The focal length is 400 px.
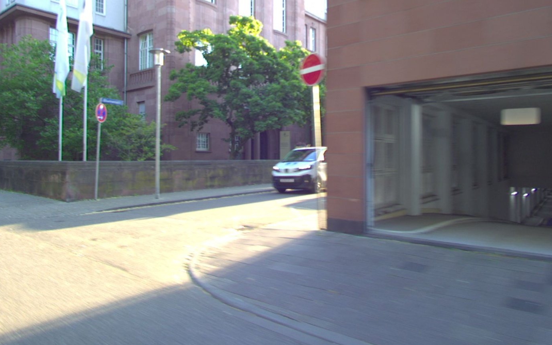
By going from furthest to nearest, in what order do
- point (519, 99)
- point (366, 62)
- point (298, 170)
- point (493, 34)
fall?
point (298, 170)
point (519, 99)
point (366, 62)
point (493, 34)

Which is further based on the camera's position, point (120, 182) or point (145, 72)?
point (145, 72)

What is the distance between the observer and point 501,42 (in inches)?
219

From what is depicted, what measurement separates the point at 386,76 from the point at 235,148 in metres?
17.5

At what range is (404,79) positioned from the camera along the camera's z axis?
6.34 meters

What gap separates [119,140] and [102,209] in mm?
6692

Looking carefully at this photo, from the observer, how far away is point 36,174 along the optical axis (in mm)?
13357

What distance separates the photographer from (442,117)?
38.8 ft

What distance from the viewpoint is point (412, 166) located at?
9.41 meters

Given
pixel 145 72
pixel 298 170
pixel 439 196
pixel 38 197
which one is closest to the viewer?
pixel 439 196

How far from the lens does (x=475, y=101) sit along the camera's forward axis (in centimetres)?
1118

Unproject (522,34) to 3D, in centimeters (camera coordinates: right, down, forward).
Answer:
(332, -182, 545)

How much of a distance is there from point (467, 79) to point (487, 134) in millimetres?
11260

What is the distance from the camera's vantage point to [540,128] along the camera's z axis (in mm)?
20691

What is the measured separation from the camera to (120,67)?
26.3 metres

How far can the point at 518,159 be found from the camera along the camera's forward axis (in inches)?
938

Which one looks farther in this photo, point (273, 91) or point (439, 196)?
point (273, 91)

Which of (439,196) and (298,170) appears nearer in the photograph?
(439,196)

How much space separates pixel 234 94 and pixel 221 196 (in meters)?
9.10

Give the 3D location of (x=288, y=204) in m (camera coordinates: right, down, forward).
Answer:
(0.39, 0.97, 12.94)

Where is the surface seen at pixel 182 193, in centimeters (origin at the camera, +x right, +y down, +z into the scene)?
(-363, 78, 1534)

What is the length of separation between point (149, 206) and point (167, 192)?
111 inches

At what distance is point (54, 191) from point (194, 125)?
448 inches
